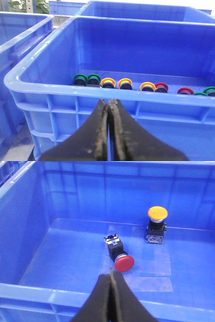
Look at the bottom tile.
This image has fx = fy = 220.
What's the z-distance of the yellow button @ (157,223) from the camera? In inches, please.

Approx. 16.1in.

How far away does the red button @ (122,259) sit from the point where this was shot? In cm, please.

Approx. 37.4cm.

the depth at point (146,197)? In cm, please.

Approx. 42.7cm.

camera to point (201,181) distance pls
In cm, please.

Approx. 38.9cm.

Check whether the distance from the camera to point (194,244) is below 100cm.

Yes.

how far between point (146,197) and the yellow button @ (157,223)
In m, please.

Approx. 0.058m.

